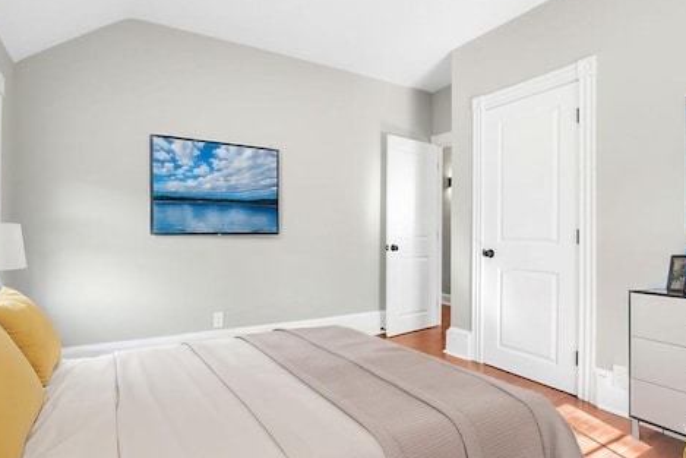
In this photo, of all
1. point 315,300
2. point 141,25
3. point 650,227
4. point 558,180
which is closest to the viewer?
point 650,227

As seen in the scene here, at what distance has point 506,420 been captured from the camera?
1.28 m

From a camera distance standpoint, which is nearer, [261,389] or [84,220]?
[261,389]

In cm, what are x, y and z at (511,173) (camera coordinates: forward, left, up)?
(322, -131, 43)

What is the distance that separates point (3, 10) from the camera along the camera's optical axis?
2563 millimetres

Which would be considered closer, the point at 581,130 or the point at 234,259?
the point at 581,130

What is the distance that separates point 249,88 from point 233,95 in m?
0.17

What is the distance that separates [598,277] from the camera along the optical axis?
2.61m

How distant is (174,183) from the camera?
3.52m

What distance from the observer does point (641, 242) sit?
94.8 inches

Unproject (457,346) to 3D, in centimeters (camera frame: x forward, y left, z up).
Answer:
(363, -102, -104)

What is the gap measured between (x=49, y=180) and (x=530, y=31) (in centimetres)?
371

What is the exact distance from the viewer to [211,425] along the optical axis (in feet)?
3.89

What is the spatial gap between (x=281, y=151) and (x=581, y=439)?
126 inches

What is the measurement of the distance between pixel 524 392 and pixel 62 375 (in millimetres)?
1737

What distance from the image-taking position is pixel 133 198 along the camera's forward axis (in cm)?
339

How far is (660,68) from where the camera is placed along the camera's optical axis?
7.78ft

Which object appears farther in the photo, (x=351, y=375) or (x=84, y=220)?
(x=84, y=220)

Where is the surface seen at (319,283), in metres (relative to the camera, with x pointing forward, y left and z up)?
(4.16, 0.23, -0.55)

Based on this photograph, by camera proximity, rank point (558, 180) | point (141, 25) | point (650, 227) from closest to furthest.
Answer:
point (650, 227) < point (558, 180) < point (141, 25)

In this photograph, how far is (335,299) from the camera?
4.24 metres

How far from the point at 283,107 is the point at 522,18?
2.15m

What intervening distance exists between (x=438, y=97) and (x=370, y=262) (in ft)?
6.87
